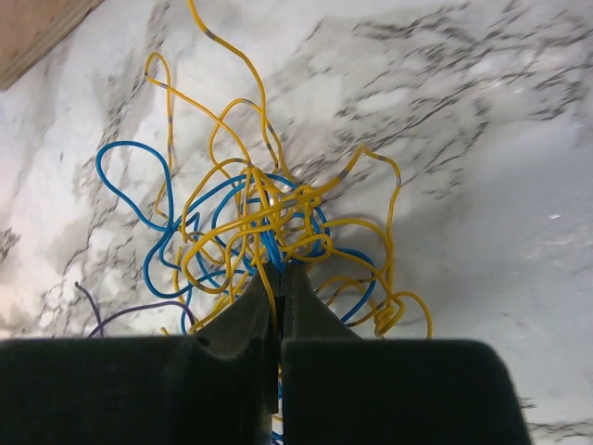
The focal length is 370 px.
the spot at pixel (18, 143) camera distance:
23cm.
depth of the spot at pixel (504, 299):
13cm.
depth to the spot at pixel (420, 327):
15cm.
the spot at pixel (144, 172) distance to camera:
19cm.
the spot at pixel (178, 224) observed depth:
19cm.
the spot at pixel (435, 160) camera range:
13cm.
the spot at pixel (355, 389) depth (from camera):
3cm.
